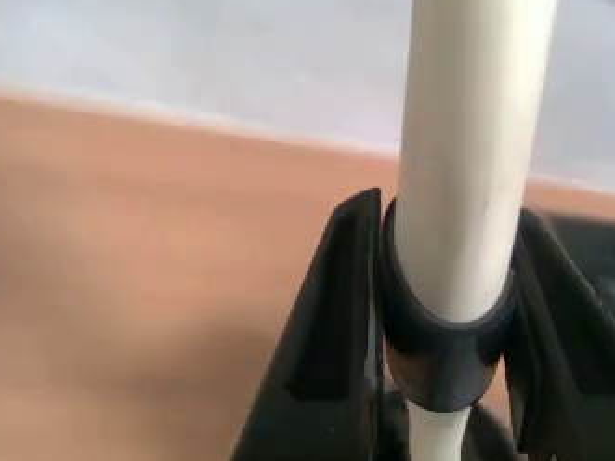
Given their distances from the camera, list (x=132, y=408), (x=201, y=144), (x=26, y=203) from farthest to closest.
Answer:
(x=201, y=144) → (x=26, y=203) → (x=132, y=408)

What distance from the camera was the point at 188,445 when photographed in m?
0.493

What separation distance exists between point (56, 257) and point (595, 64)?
68.3 centimetres

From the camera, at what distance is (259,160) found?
73.0 cm

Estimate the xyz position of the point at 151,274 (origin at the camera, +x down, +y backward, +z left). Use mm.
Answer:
(41, -586, 144)

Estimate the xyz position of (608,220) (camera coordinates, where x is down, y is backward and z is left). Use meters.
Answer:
(-0.017, -0.912, -0.486)

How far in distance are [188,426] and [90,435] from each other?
0.240 feet

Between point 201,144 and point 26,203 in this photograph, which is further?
point 201,144

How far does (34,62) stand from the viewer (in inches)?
26.91

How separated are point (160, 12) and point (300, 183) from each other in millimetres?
235

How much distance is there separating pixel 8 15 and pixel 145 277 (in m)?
0.300

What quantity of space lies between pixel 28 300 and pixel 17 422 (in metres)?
0.108

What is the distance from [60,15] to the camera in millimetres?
642

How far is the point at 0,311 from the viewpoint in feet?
1.711

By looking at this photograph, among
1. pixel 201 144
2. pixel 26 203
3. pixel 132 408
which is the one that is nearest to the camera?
pixel 132 408

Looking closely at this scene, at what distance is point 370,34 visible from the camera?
0.694 m

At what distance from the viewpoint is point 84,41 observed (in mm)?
669

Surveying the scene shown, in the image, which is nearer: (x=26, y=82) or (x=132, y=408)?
(x=132, y=408)

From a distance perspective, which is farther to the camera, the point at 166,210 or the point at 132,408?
the point at 166,210

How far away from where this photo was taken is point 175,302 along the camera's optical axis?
0.575 m

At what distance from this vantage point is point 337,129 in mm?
801

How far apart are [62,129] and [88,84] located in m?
0.072

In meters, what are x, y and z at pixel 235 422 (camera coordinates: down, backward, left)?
(0.163, -0.516, 0.060)
